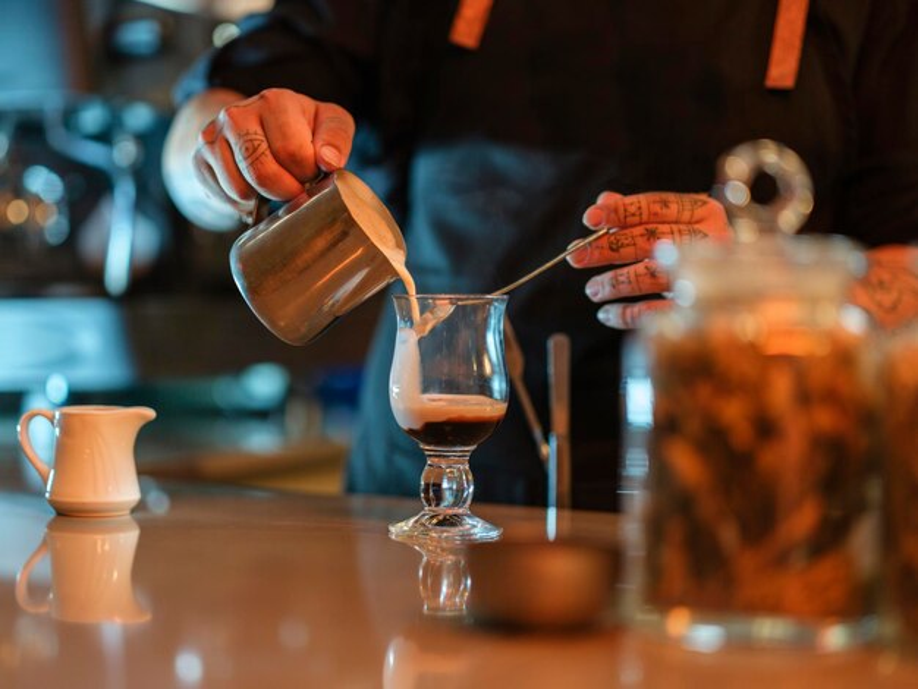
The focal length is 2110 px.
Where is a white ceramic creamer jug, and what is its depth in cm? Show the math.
Position in the image: (90, 458)
Edges: (74, 406), (107, 515)
Size in pixels = sqrt((107 - 74)^2 + (515 - 406)^2) = 114 px
True size ≈ 7.1 cm
Depth = focal length * true size / size in pixels = 2110 * 7.1 / 114 = 131.4 cm
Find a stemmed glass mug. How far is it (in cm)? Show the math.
Position in the image: (448, 403)
Edges: (445, 538), (450, 295)
Size in pixels = sqrt((450 - 445)^2 + (538 - 295)^2) = 243 px
True size ≈ 14.6 cm
Depth = focal length * true size / size in pixels = 2110 * 14.6 / 243 = 126.8 cm
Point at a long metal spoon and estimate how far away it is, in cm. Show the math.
Position in the image: (446, 311)
Edges: (415, 330), (613, 229)
Size in pixels = sqrt((613 - 415)^2 + (330 - 229)^2) = 222 px
True size ≈ 13.3 cm
Depth = focal length * true size / size in pixels = 2110 * 13.3 / 222 = 126.4 cm
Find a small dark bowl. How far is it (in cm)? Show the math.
Position in the image: (541, 584)
Edges: (472, 584), (615, 582)
Size in pixels = sqrt((615 - 472)^2 + (584 - 582)^2) = 143 px
True size ≈ 7.4 cm
Depth = focal length * true size / size in pixels = 2110 * 7.4 / 143 = 109.2 cm
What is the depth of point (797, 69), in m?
1.551
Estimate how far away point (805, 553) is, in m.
0.930
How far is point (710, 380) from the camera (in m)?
0.933
